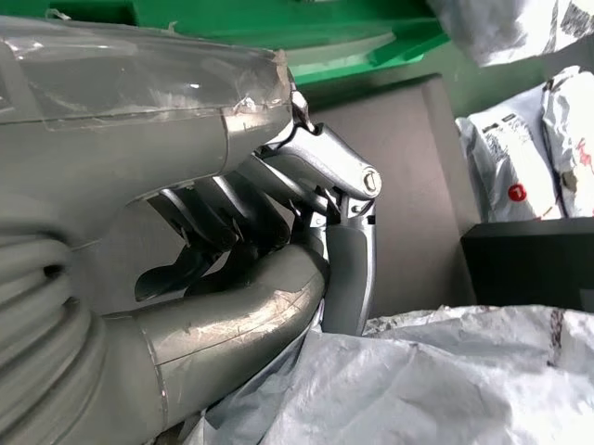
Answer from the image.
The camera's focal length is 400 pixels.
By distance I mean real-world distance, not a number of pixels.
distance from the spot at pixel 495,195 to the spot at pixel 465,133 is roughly 7.0 centimetres
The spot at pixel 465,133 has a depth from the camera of 37.7 centimetres.
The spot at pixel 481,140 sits 37.7 centimetres from the camera.
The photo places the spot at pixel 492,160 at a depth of 37.9 centimetres.
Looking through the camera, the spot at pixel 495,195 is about 38.9 centimetres away.
